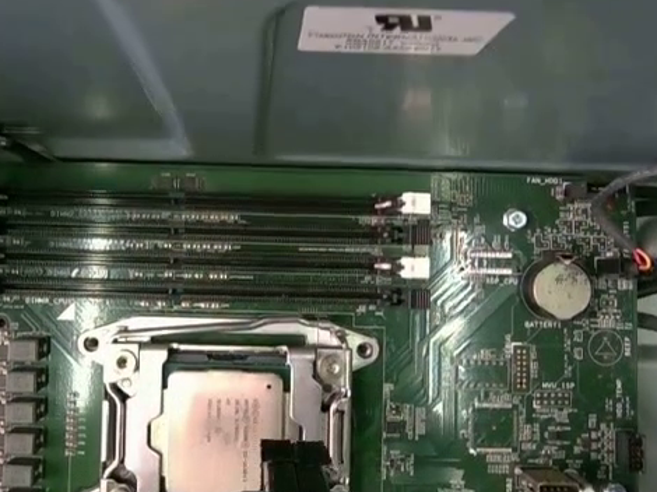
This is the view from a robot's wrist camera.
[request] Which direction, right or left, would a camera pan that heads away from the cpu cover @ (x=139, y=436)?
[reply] Right
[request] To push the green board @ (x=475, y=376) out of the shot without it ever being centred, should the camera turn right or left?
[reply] Left
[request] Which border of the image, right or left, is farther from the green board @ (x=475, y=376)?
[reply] Left
